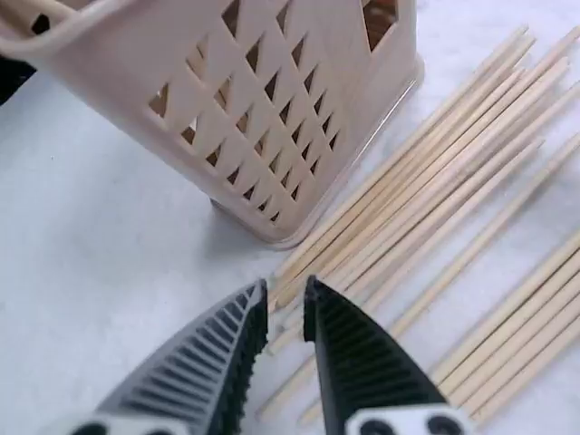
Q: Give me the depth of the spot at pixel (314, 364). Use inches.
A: Roughly 7.8 inches from the viewpoint.
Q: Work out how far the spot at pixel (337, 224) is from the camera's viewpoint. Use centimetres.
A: Close to 21.9 centimetres.
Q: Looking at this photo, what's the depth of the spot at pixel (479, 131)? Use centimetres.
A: 21.3 centimetres from the camera.
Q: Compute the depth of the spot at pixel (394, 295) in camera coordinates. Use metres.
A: Approximately 0.197 metres.
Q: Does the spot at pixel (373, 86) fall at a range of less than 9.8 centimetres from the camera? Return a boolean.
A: False
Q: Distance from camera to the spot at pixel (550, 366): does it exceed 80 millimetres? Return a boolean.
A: True
